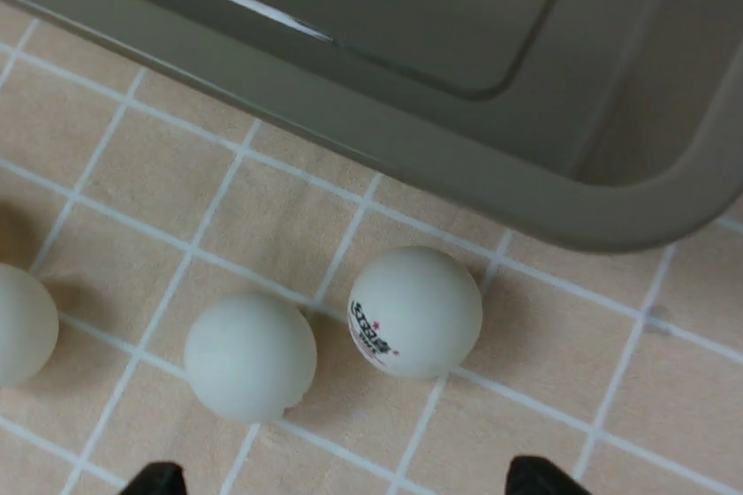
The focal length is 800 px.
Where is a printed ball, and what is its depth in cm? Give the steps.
Pixel: (414, 312)
Edges: (348, 301), (481, 323)
Size in pixels = √((481 − 348)² + (323 − 301)²) = 135 px
Real size ≈ 3.9 cm
Depth = focal length × real size ÷ size in pixels = 800 × 3.9 ÷ 135 = 23.1 cm
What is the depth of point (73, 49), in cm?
29.6
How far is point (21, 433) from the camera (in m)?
0.265
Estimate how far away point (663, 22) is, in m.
0.263
